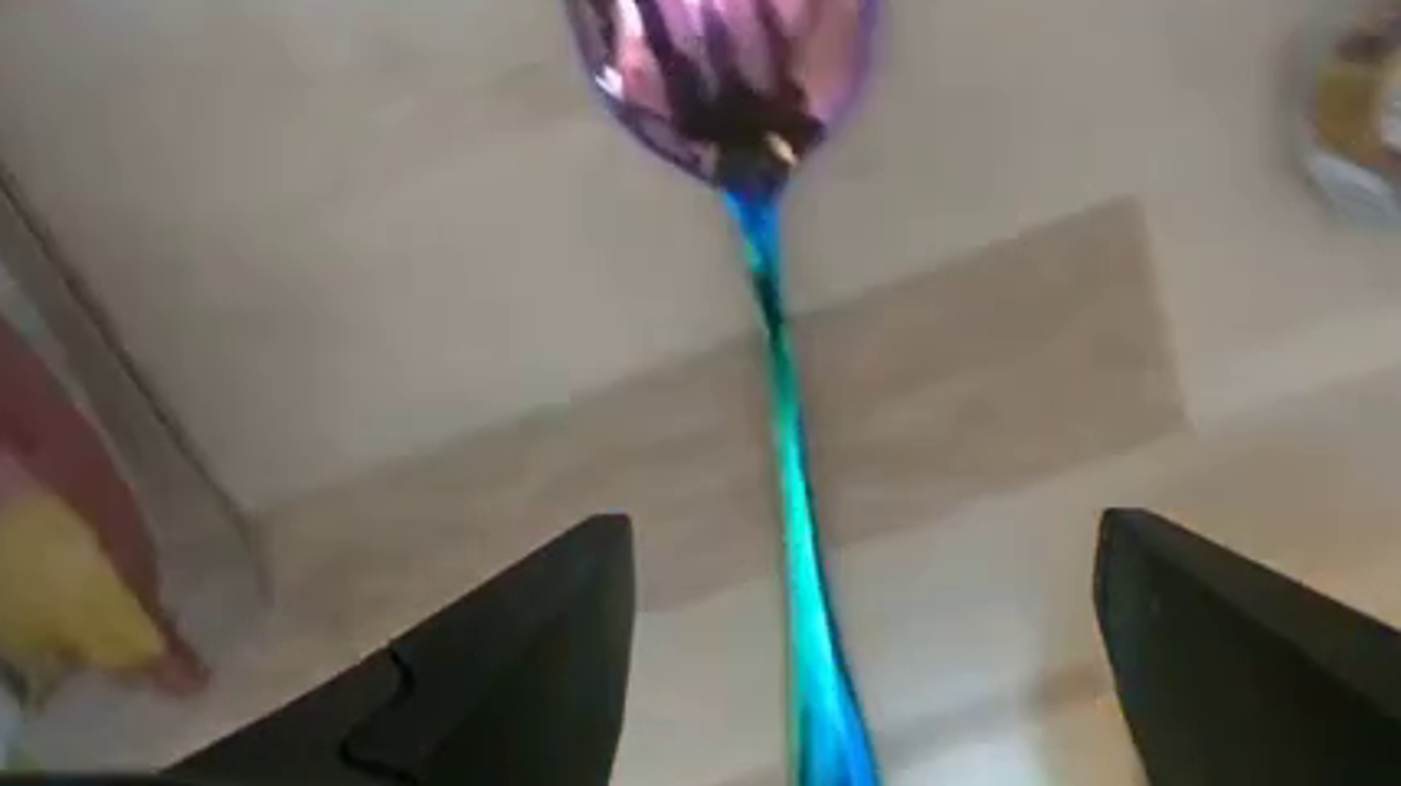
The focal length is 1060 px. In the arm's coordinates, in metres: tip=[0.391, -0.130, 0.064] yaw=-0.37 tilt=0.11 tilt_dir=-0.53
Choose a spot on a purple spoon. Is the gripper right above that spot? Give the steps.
Purple spoon: pixel (731, 139)
Where the gripper would land: (806, 345)
Offset right in the picture ≈ -0.012 m
Offset up in the picture ≈ 0.035 m
Picture right, in the arm's axes = (cos(yaw), sin(yaw)) = (cos(-0.37), sin(-0.37)) = (0.932, -0.362)
Picture up, in the arm's axes = (-sin(yaw), cos(yaw)) = (0.362, 0.932)
Move = offset right × picture right + offset up × picture up = -0.012 × (0.932, -0.362) + 0.035 × (0.362, 0.932) = (0.001, 0.037) m
Goal = tip + move = (0.391, -0.130) + (0.001, 0.037) = (0.392, -0.093) m
Distance to move = √(0.001² + 0.037²) = 0.037 m
Lined up (within 0.02 m)? 0.037 ≥ 0.02, so no
